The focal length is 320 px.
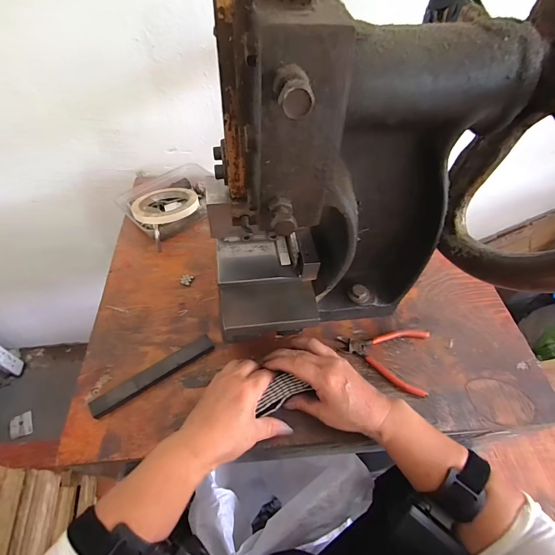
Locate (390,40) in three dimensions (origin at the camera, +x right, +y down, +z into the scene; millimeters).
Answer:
(80, -166, 228)

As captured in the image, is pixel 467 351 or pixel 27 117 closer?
pixel 467 351

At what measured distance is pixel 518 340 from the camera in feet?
1.498

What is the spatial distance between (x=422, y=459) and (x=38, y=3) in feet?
2.399

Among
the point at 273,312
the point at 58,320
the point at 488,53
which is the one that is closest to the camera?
the point at 488,53

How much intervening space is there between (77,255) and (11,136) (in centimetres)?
32.3

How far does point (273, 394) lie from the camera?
1.205ft

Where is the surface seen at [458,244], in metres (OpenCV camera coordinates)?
(0.205, -0.037, 0.363)

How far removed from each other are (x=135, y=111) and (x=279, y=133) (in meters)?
0.479

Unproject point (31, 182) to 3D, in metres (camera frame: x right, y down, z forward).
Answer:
(-0.513, -0.196, 0.660)

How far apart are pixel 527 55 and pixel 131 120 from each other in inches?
22.28

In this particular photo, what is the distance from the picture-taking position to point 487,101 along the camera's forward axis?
0.800 feet

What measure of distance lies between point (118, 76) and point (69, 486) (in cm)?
61.8

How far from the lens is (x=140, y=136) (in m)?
0.589

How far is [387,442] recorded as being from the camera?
1.046 ft

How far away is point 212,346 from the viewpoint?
1.376 feet

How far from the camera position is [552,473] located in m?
0.557

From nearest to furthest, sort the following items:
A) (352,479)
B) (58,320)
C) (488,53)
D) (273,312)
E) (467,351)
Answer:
(488,53), (273,312), (467,351), (352,479), (58,320)

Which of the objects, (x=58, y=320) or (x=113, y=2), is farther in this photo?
(x=58, y=320)

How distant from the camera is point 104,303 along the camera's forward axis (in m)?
0.447

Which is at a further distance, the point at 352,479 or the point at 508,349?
the point at 352,479

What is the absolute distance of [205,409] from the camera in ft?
0.998

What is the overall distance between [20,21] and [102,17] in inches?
4.39
